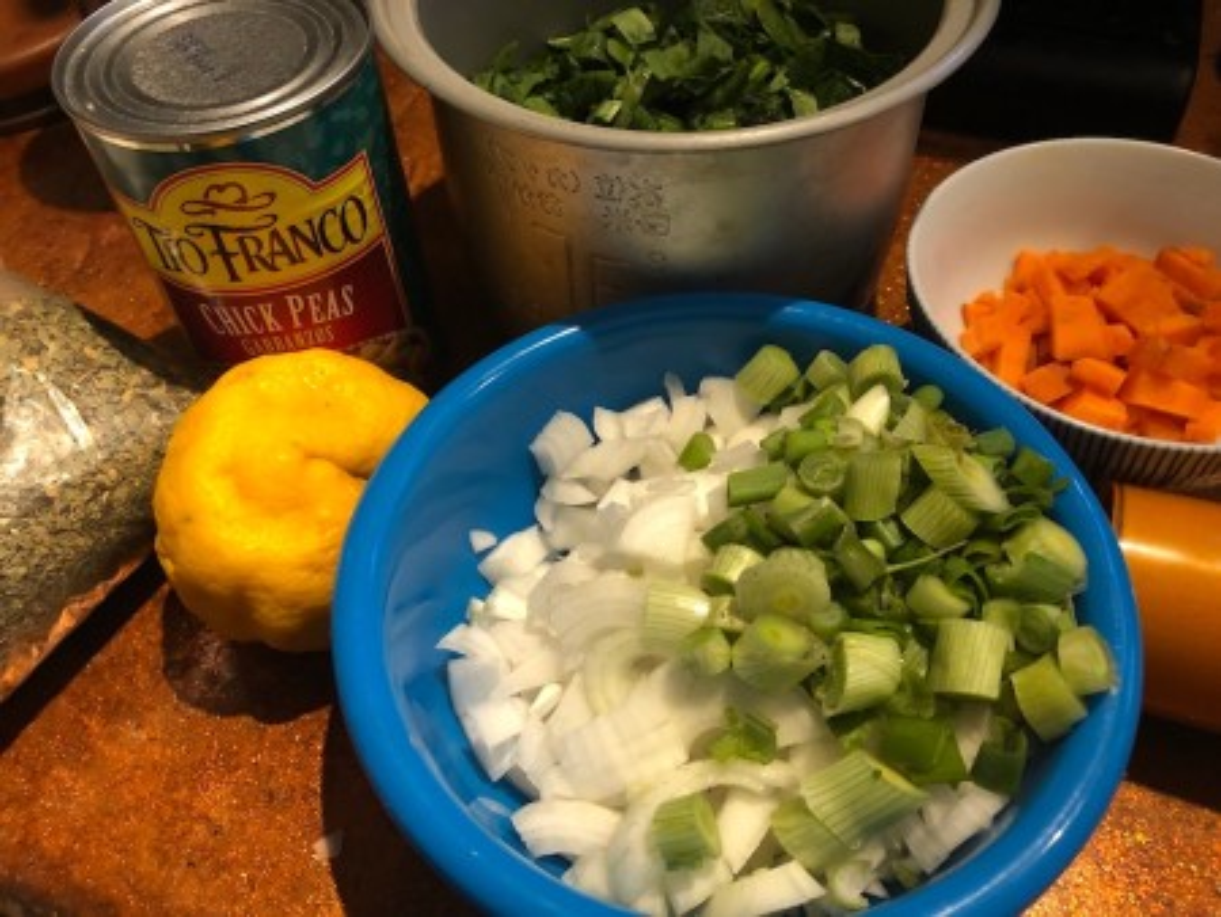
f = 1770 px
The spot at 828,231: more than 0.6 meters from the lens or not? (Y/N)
N

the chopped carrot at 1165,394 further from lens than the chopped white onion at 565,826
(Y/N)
Y

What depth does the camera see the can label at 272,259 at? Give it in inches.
about 17.4 inches

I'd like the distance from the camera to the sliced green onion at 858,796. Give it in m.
about 0.365 meters

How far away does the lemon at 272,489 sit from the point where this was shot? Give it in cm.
about 42.9 centimeters

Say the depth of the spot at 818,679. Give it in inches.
about 15.0 inches

